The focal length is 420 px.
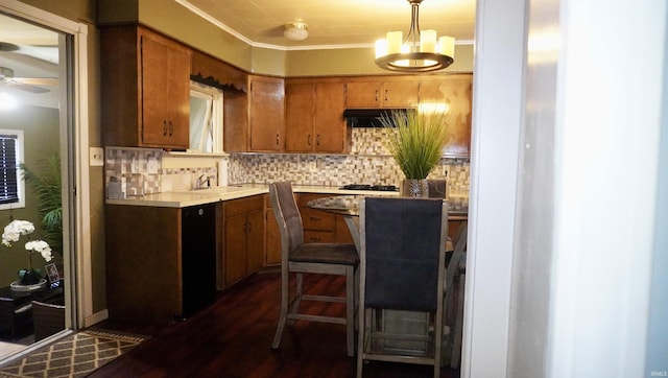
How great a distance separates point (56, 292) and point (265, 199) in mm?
2004

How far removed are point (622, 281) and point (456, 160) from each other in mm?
4535

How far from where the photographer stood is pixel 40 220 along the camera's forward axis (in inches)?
200

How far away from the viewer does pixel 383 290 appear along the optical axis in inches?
82.7

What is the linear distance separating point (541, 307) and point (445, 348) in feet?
7.19

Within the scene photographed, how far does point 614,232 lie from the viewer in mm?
383

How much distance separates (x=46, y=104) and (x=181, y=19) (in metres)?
3.21

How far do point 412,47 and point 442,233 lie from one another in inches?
73.6

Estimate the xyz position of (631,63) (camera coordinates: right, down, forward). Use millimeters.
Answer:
(264, -111, 372)

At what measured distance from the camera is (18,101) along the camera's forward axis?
510cm

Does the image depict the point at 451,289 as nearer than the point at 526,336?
No

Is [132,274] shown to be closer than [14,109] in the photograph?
Yes

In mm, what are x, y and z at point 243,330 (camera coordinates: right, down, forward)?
(-620, 972, 2891)

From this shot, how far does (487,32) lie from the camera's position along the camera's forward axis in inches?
29.7

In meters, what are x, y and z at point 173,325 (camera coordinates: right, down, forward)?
(-1.13, 0.96, 2.97)

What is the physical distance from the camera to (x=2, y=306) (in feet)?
11.6

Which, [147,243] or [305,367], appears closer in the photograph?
[305,367]

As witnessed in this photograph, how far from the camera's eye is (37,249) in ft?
13.3

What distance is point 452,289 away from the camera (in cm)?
247

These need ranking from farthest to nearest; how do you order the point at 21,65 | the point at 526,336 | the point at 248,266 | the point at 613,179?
the point at 21,65 > the point at 248,266 > the point at 526,336 > the point at 613,179

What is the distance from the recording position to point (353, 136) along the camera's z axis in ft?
16.5

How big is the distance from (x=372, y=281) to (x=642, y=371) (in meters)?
1.74

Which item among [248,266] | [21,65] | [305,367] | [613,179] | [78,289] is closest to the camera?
[613,179]
